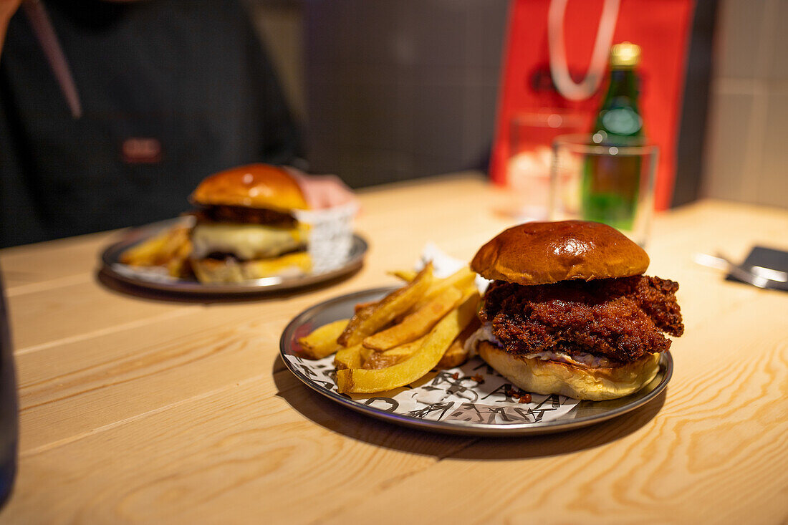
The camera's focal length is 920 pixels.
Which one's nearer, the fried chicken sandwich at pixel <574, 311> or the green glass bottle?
The fried chicken sandwich
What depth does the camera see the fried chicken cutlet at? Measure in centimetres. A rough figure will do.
About 53cm
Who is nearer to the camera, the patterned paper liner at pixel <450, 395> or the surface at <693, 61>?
The patterned paper liner at pixel <450, 395>
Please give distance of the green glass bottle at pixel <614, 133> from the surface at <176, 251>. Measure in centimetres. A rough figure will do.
About 44cm
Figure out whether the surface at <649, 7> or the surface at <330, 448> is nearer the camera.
The surface at <330, 448>
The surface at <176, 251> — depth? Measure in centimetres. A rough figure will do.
About 80cm
